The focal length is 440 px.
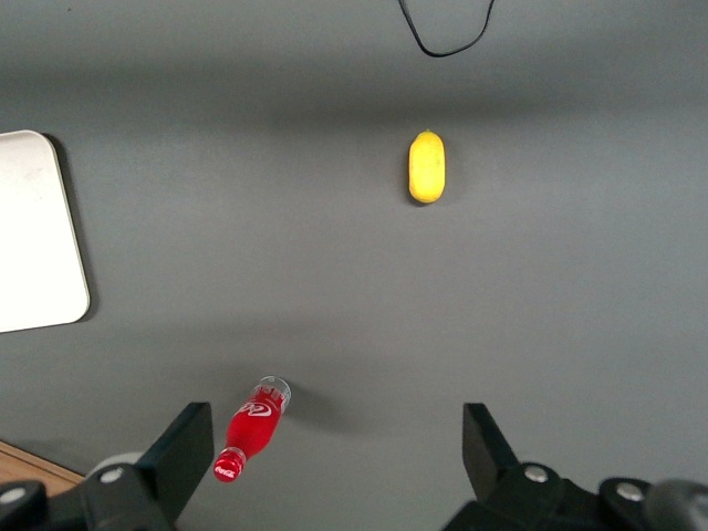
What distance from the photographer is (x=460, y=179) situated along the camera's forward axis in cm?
55.9

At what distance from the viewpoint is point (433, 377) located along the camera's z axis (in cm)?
60.2

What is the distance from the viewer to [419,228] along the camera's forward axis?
22.38 inches

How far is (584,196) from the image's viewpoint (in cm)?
55.8

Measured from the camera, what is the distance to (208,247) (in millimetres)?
583

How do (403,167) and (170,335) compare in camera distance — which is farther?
(170,335)

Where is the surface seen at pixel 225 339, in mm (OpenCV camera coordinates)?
(-186, 106, 603)

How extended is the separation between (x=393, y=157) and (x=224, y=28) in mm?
258

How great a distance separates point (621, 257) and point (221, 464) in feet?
1.756

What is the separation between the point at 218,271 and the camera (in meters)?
0.587

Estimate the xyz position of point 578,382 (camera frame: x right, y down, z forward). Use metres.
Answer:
(0.295, 0.163, 0.599)

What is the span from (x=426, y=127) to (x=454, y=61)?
8.3cm

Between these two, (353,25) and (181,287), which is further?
(181,287)

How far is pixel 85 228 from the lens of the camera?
0.586 m

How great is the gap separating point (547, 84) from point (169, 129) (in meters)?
0.473

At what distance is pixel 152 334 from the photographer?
60.6 cm

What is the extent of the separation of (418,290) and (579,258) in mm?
210

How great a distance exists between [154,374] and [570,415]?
579 mm

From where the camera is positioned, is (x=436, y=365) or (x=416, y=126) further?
(x=436, y=365)

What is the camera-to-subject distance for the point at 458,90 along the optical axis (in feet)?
1.780

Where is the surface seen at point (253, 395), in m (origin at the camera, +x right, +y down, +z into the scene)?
(-0.136, 0.169, 0.558)
